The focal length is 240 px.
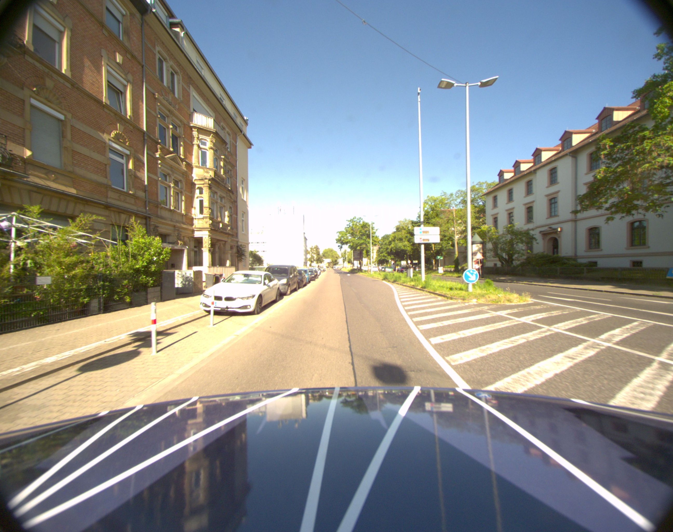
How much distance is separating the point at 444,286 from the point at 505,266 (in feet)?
74.3

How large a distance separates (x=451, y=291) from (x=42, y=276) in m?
14.8

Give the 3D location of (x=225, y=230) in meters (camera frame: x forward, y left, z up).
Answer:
(19.85, 9.41, 3.20)

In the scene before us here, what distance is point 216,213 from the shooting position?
1862 cm

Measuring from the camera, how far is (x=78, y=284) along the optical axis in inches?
274

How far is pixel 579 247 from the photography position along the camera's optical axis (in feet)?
83.0

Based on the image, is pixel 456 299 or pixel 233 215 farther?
pixel 233 215

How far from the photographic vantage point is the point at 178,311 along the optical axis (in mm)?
8622

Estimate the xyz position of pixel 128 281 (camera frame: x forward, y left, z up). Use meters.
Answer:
(8.45, 7.48, -0.45)

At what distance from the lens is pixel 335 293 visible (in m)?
14.4

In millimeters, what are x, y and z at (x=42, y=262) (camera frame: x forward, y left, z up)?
(6053, 7554, 151)

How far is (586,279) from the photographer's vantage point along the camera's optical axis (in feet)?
62.9

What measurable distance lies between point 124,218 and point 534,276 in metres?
33.9

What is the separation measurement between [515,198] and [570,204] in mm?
9256

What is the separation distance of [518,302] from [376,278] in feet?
60.9

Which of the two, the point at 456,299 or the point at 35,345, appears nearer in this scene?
the point at 35,345

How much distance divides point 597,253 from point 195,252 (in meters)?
37.3

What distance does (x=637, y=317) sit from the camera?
22.8 feet

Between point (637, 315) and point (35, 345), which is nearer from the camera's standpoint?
point (35, 345)

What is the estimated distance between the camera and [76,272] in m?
6.77

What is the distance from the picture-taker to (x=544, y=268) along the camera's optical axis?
78.0 ft

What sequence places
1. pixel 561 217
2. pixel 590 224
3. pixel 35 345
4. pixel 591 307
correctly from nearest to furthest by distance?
1. pixel 35 345
2. pixel 591 307
3. pixel 590 224
4. pixel 561 217

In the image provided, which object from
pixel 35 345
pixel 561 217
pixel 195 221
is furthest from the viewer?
pixel 561 217
